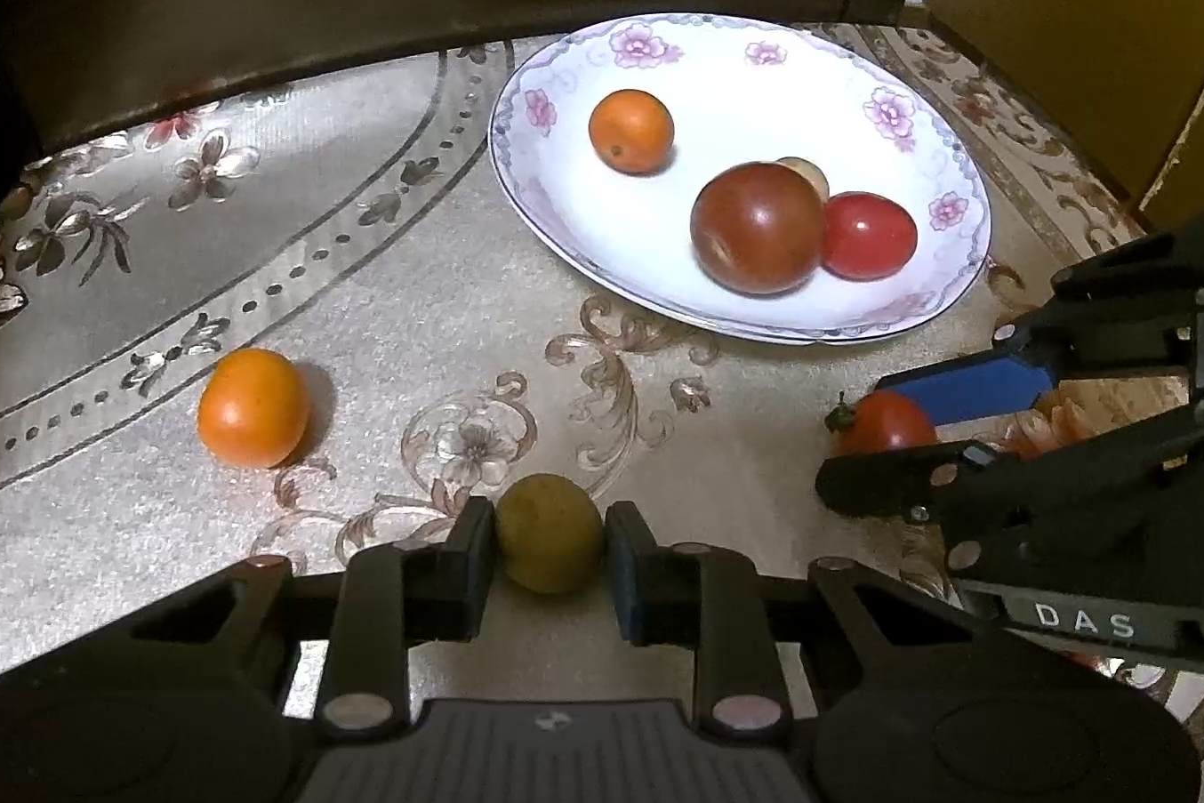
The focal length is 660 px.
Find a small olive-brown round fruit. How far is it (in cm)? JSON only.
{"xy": [550, 532], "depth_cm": 14.0}
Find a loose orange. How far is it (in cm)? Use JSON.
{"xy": [252, 407], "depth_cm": 15.8}
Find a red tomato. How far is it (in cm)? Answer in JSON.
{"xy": [884, 422], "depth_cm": 15.9}
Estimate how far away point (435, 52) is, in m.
0.285
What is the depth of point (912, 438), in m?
0.156
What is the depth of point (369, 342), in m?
0.202
